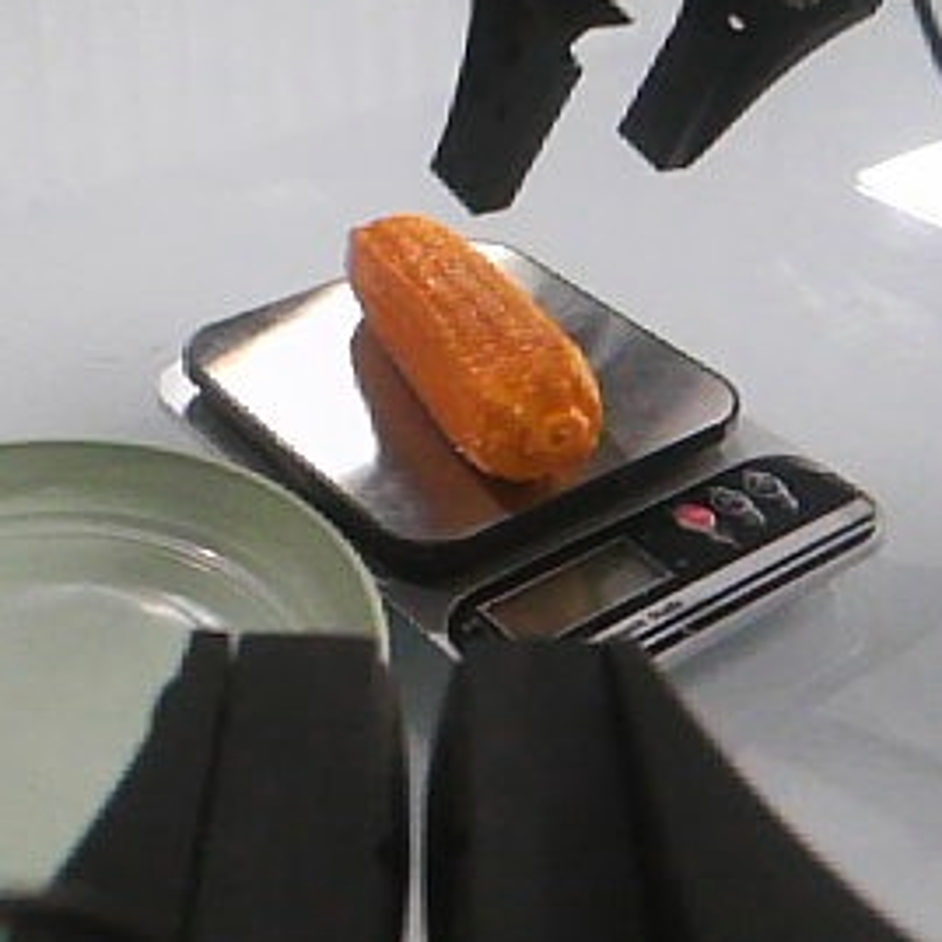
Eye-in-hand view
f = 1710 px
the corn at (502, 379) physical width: 4.5 cm
